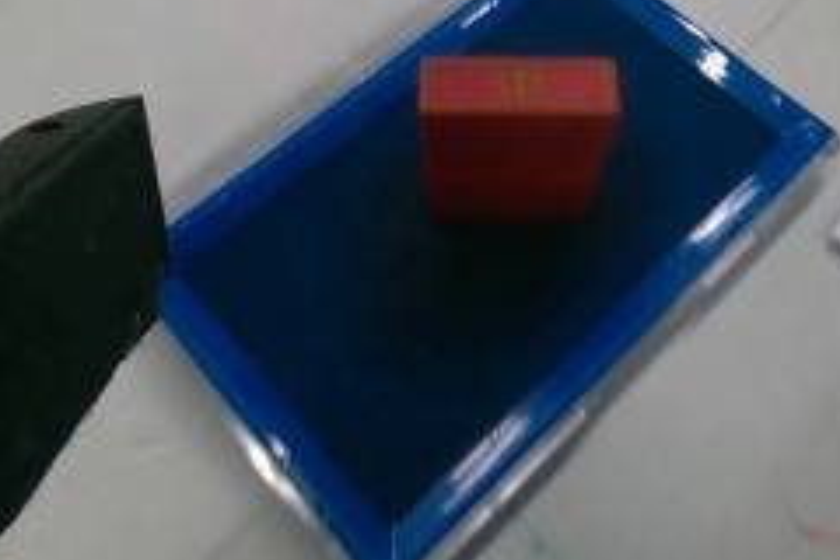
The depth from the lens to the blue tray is 148 millimeters.
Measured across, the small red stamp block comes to 31 millimeters.
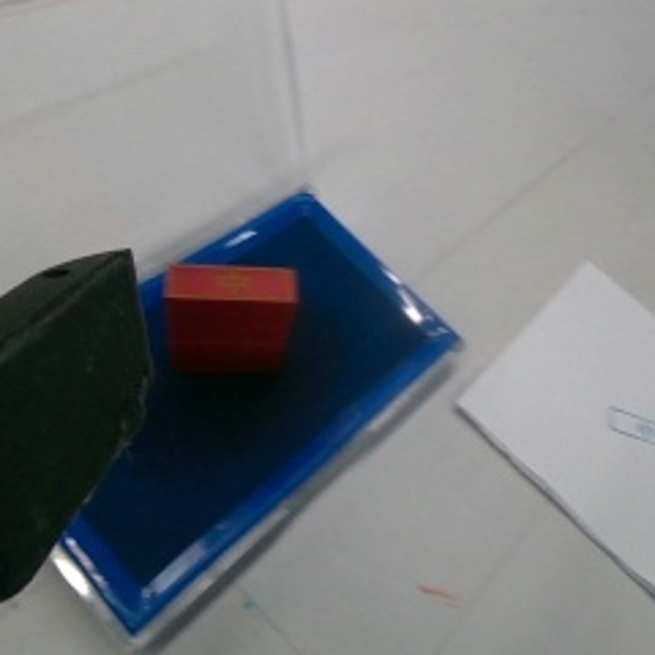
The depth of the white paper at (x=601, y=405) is 233 millimeters.
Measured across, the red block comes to 32 millimeters.
